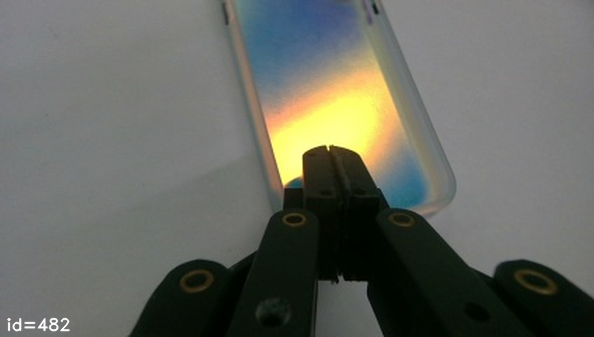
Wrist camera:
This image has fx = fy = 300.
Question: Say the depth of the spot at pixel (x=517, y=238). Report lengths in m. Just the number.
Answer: 0.130

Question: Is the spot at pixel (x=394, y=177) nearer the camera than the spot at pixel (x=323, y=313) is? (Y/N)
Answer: N

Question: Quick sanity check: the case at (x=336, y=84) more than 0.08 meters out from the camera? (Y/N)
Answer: Y

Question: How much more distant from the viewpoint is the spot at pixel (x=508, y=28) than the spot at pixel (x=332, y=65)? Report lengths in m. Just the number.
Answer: 0.046

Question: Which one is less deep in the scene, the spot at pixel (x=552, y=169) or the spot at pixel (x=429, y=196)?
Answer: spot at pixel (x=429, y=196)

